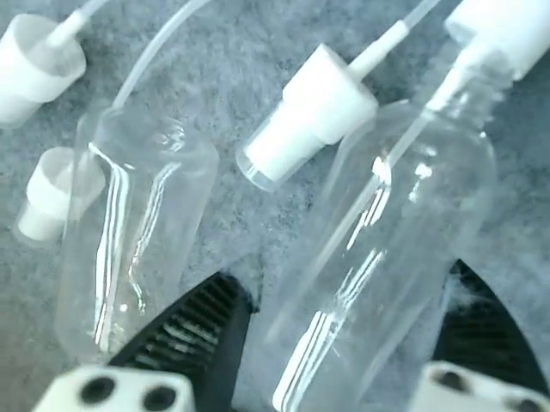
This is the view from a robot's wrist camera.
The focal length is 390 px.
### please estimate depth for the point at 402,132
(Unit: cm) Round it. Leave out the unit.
12

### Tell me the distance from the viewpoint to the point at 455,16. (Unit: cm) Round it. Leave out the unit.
10

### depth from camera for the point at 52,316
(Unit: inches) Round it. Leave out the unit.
8

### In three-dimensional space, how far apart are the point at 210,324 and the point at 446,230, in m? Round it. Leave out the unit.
0.08

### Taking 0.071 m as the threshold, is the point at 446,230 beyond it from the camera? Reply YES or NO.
YES

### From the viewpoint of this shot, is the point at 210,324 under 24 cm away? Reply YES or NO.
YES

